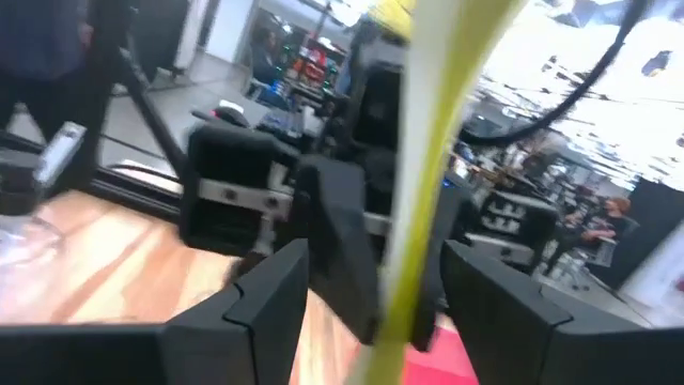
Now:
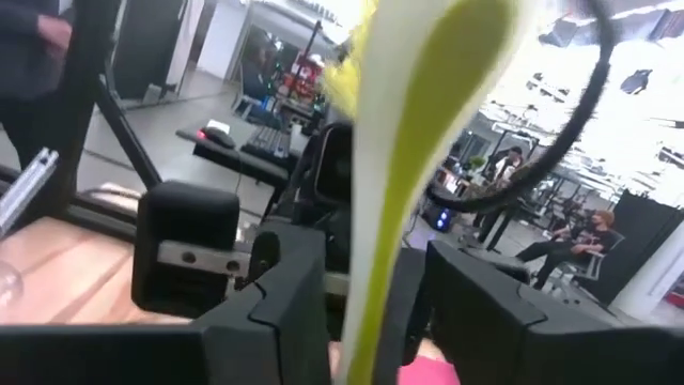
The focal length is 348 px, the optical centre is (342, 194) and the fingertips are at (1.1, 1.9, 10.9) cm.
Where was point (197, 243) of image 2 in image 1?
[236, 182]
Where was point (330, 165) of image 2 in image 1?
[365, 109]
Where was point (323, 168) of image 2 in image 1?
[362, 108]
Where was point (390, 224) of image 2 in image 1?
[439, 129]
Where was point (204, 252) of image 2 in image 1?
[244, 191]
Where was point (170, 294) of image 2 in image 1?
[211, 232]
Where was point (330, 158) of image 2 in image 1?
[366, 102]
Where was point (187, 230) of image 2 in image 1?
[229, 168]
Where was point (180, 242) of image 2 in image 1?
[220, 181]
